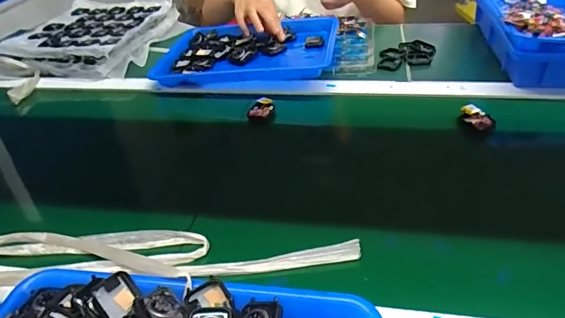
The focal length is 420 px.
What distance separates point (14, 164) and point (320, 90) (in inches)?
28.50

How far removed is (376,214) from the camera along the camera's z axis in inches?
44.01

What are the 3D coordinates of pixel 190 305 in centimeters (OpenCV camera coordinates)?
(-7.9, 12.5, 35.7)

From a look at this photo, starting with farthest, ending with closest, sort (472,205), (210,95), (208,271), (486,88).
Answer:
(472,205) → (210,95) → (486,88) → (208,271)

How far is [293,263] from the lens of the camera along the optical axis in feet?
1.370

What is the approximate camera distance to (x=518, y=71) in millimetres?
633

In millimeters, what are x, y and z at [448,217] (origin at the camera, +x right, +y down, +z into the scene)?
(420, 147, 1053)

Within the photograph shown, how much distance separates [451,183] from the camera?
1.051 m

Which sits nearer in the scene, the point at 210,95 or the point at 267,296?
the point at 267,296

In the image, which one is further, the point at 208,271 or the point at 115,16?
the point at 115,16

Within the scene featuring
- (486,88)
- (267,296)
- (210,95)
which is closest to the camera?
(267,296)

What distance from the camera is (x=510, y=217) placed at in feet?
3.299

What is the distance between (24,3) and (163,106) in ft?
4.100

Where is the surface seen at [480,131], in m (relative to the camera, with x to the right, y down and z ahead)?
(0.281, -0.039, 0.591)

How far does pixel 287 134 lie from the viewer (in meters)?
1.104

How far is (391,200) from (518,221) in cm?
30.1

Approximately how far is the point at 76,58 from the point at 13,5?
1.015 metres

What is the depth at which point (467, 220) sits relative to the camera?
1.034 metres

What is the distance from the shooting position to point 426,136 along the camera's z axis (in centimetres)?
106.6

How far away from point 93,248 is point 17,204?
66.9 centimetres

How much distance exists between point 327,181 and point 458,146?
1.118 ft

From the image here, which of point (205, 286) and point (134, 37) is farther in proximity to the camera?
point (134, 37)

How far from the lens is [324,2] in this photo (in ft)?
2.856
